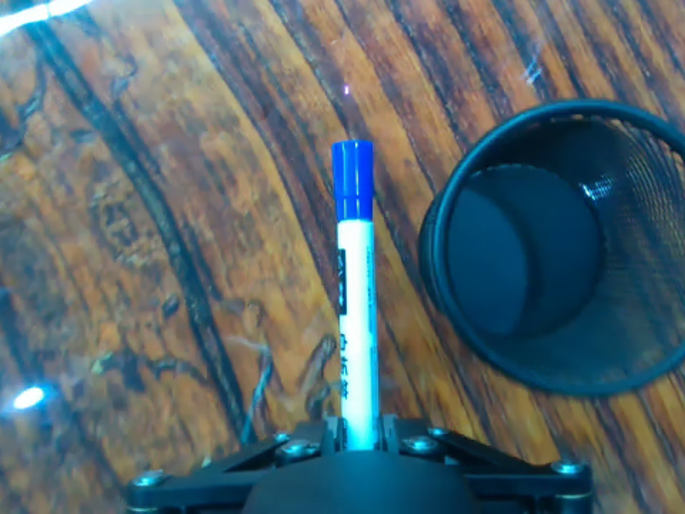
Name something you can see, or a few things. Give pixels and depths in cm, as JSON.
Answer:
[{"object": "pen holder", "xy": [578, 244], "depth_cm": 28.0}]

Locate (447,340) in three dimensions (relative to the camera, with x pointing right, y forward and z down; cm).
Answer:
(4.7, 28.7, 3.7)

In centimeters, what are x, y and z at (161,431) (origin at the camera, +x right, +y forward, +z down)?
(-8.0, 29.2, 7.8)

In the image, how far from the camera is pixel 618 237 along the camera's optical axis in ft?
0.85

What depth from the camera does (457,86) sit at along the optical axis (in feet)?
0.94

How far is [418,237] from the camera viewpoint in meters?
0.28

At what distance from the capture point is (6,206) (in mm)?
294

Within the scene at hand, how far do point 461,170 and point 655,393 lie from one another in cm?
16.4

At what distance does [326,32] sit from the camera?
28.8 cm

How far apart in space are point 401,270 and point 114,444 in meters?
0.15

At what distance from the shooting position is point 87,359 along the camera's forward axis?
11.53 inches

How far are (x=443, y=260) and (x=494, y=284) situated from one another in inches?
4.01

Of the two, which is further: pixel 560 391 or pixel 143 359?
pixel 143 359

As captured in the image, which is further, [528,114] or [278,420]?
[278,420]

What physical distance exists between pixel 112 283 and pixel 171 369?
0.05 metres

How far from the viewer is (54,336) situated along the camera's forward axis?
0.962 ft

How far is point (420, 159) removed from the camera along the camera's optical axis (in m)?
0.29
